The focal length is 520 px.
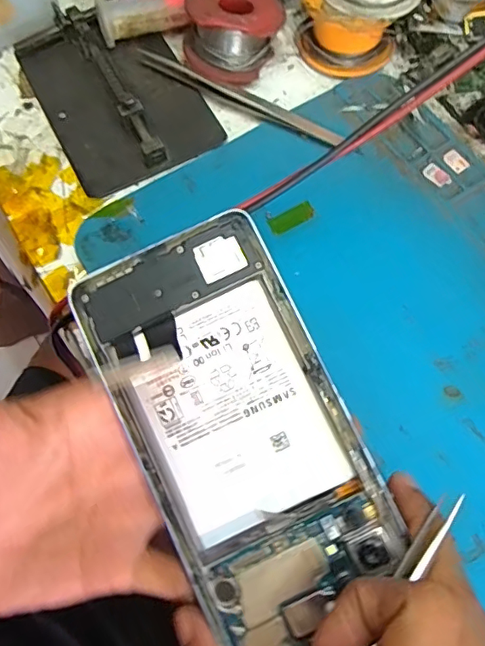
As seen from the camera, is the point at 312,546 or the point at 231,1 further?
the point at 231,1

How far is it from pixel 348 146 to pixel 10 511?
200 millimetres

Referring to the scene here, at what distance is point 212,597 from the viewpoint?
6.77 inches

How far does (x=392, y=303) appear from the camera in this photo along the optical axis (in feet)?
0.804

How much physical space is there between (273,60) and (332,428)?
225 millimetres

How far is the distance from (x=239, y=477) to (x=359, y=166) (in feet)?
0.573

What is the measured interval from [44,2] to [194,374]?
244 millimetres

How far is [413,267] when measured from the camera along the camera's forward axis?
0.828 feet

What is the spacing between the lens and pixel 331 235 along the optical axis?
0.849 feet

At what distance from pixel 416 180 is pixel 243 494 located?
18.3cm

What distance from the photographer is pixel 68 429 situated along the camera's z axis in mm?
190

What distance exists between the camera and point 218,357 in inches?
7.27

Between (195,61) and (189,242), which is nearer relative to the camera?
(189,242)

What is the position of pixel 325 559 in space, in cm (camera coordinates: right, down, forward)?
(2.8, 8.0, 17.2)

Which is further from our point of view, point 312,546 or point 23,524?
point 23,524

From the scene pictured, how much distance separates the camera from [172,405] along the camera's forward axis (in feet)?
0.599

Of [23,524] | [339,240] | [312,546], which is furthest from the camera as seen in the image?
[339,240]

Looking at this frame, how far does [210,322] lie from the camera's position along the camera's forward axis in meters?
0.186

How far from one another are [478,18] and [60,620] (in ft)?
1.707

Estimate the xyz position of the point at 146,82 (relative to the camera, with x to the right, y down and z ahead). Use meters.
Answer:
(-0.053, -0.133, 0.296)

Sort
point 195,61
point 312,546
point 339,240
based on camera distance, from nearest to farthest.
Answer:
point 312,546 < point 339,240 < point 195,61

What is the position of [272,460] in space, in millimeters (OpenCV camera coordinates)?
(10, 48, 178)

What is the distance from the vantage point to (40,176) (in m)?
0.276
